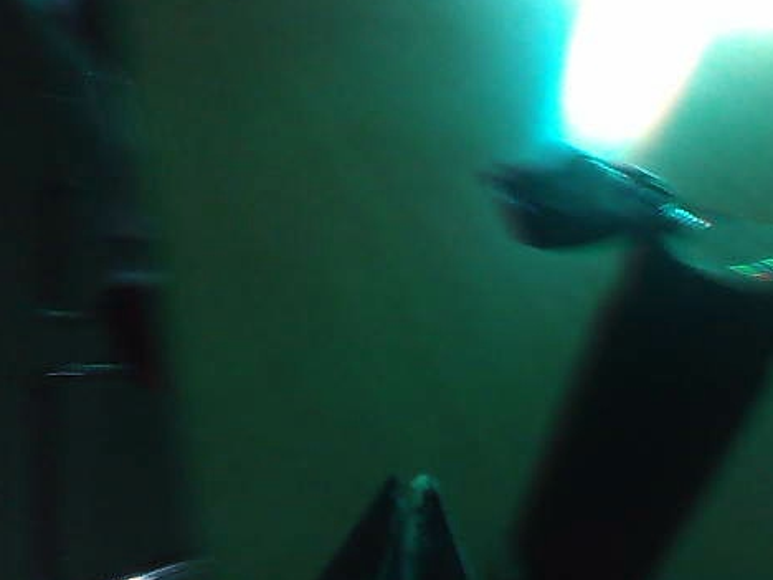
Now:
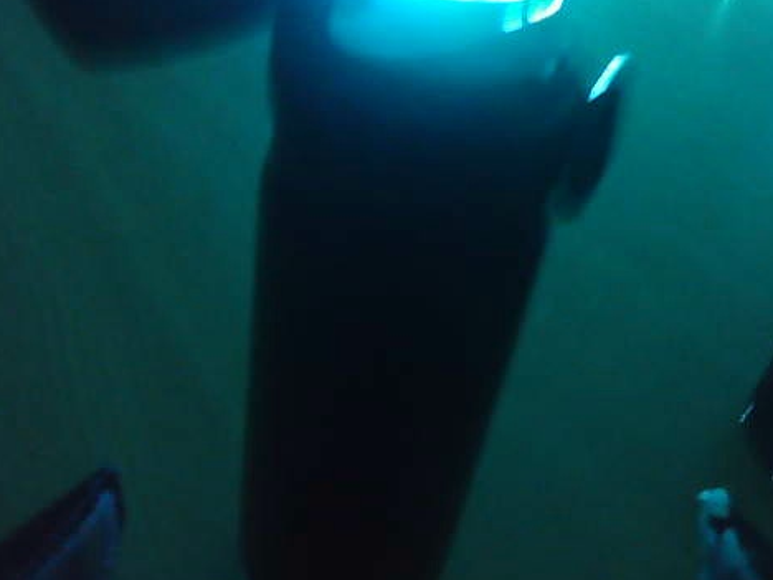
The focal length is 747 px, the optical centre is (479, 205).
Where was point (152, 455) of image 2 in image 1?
[455, 469]
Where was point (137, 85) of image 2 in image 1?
[427, 186]
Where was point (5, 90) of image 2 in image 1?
[340, 181]
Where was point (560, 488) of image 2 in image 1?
[742, 557]
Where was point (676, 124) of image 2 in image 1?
out of view
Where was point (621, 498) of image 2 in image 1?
out of view
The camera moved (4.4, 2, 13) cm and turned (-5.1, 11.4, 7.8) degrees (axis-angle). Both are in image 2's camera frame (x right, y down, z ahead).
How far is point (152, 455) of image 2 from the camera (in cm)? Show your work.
In image 1: (455, 469)
Lens distortion: small
Without the rotation = (455, 469) rotated by (5.1, -11.4, -7.8) degrees = (338, 412)
Disparity in x = 338 - 152 = 186 px
Pixels from centre = 338 - 479 = -141 px
Depth = (focal length * move right - pixels from centre * move ahead) / disparity = (747 * 4.4 - (-141) * 13) / 186 = (3286.8 - (-1833)) / 186 = 5119.8 / 186 = 27.5 cm
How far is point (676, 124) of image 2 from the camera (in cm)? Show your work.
In image 1: out of view, so can't triangulate
Depth ~ 56.9 cm
